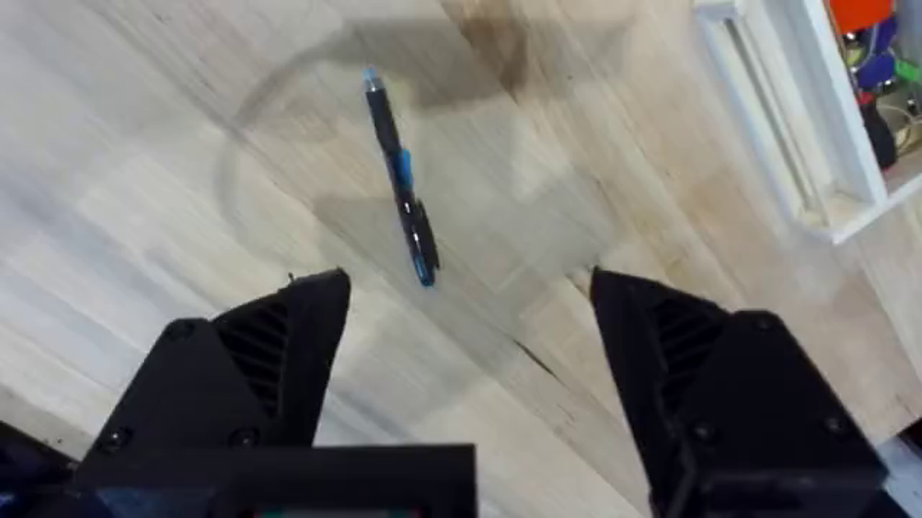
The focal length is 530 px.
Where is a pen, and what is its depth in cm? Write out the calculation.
Location: (414, 222)
Endpoints: (371, 67), (432, 283)
Size in the image = sqrt((432 - 371)**2 + (283 - 67)**2) = 224 px
True size ~ 13.7 cm
Depth = focal length * true size / size in the image = 530 * 13.7 / 224 = 32.4 cm
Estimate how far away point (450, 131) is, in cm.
31.6
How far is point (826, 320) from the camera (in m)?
0.432
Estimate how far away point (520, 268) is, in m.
0.361
